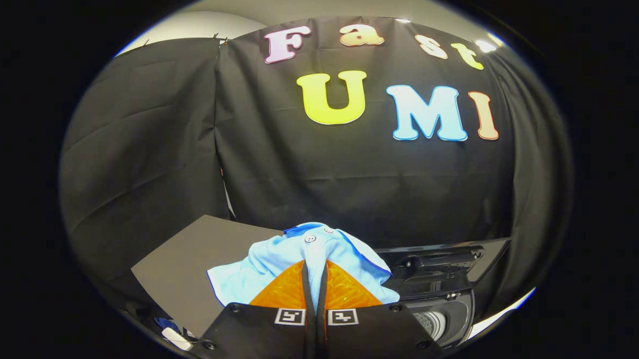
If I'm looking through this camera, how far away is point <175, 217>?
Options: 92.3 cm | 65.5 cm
65.5 cm
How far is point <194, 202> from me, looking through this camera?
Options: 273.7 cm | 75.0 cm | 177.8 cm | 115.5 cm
75.0 cm
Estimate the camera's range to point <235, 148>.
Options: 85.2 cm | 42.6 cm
85.2 cm
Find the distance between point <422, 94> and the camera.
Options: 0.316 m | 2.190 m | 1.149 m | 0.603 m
0.603 m
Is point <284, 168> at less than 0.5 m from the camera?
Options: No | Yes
No
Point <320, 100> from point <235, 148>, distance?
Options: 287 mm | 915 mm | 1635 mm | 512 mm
512 mm
